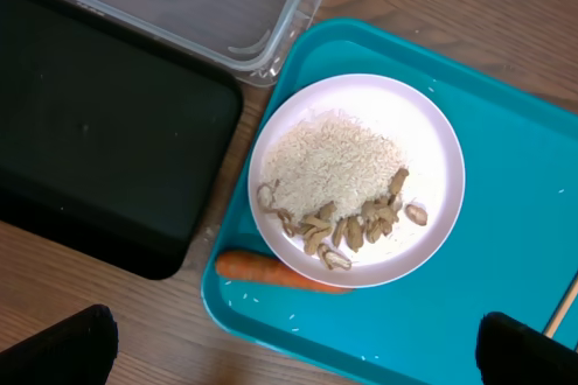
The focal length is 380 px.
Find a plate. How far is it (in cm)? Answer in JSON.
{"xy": [388, 107], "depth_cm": 32.8}
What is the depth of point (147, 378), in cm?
38.3
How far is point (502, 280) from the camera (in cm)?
36.3
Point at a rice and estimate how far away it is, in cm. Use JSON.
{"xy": [334, 162], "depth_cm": 33.4}
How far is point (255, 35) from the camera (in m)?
0.323
